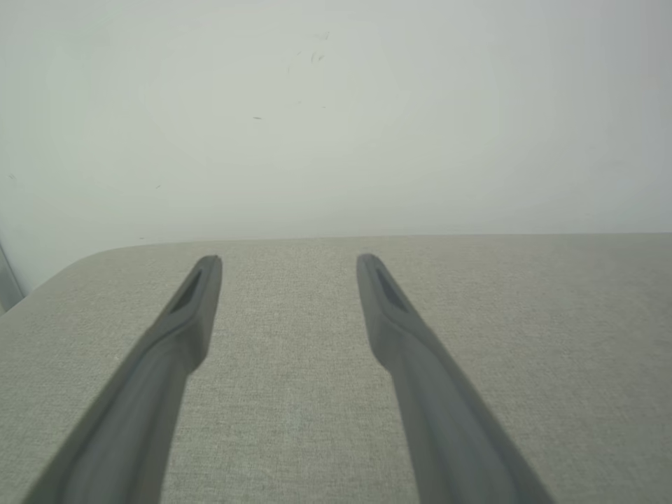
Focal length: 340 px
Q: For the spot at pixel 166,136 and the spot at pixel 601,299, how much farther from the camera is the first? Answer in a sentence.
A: Along the depth axis, the spot at pixel 166,136 lies beyond the spot at pixel 601,299 by 24.1 cm.
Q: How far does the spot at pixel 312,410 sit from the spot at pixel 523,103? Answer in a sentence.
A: Measured point to point, the spot at pixel 523,103 and the spot at pixel 312,410 are 61.0 cm apart.
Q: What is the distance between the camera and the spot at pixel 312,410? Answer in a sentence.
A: From the viewpoint of this photo, the spot at pixel 312,410 is 24.9 cm away.
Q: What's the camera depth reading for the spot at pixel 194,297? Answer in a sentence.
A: From where the picture was taken, the spot at pixel 194,297 is about 8.3 cm away.
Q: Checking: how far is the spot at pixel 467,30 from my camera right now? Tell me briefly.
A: The depth of the spot at pixel 467,30 is 54.3 cm.
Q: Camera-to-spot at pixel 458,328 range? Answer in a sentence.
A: From the lens, the spot at pixel 458,328 is about 32.3 cm away.
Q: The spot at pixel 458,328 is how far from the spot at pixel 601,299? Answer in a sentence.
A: Measured point to point, the spot at pixel 601,299 and the spot at pixel 458,328 are 16.3 cm apart.
